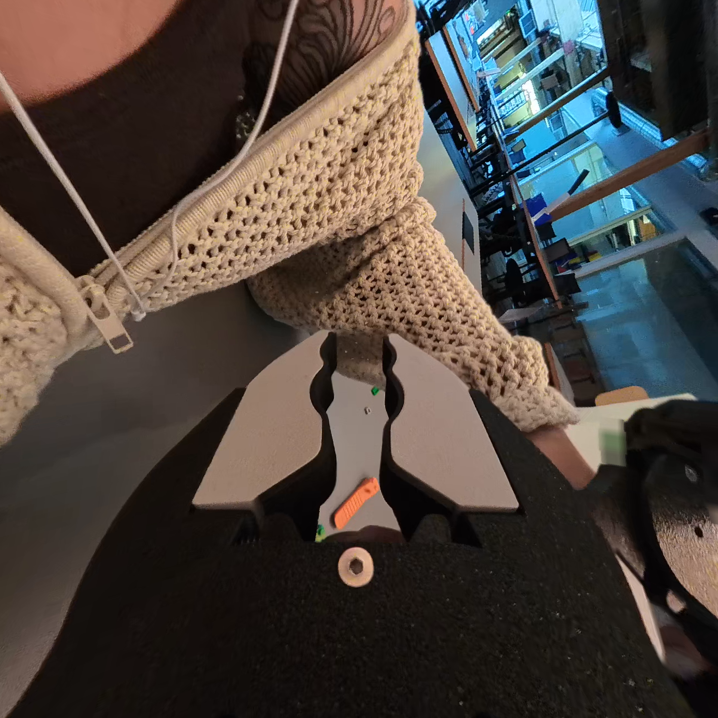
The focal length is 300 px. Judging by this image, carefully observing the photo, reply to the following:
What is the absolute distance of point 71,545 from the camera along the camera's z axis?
0.537ft

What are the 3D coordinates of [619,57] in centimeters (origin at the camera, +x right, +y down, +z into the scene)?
(400.1, -462.7, 462.7)

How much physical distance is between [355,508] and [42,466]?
25.0 centimetres

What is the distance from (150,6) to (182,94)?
2.0 cm

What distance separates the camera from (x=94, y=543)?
0.17 metres

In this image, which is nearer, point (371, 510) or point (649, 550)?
point (649, 550)

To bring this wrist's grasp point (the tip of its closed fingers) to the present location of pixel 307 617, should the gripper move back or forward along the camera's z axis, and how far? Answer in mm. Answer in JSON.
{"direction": "back", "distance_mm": 99}

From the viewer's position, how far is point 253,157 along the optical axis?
0.420 ft

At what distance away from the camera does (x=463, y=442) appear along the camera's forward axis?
7.7 centimetres

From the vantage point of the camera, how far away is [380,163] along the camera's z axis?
0.499 feet

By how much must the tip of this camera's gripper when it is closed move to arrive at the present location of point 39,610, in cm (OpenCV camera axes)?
(-15.8, 13.4, 0.6)

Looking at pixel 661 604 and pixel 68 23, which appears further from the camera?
pixel 661 604

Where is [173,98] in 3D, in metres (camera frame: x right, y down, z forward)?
(-0.060, -0.085, 0.098)

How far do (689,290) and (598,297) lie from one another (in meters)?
1.02

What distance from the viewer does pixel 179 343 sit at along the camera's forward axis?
0.775 ft

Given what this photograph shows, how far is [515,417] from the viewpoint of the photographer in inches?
6.65

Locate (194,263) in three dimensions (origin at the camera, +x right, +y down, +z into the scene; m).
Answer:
(-0.071, -0.041, 0.130)

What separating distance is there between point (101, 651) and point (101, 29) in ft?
0.43

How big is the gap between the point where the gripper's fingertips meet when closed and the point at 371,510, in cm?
27.2

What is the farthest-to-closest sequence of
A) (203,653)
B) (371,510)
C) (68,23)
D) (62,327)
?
(371,510) → (62,327) → (68,23) → (203,653)

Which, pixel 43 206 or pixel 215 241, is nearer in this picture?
pixel 43 206

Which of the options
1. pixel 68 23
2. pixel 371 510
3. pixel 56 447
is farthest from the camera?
pixel 371 510

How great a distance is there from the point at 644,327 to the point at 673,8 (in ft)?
11.73

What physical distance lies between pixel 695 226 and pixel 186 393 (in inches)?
266.11

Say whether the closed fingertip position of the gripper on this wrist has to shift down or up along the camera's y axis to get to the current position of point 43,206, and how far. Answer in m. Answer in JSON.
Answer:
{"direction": "up", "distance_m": 0.033}

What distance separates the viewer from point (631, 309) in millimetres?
4496

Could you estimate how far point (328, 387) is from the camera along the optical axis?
0.11 meters
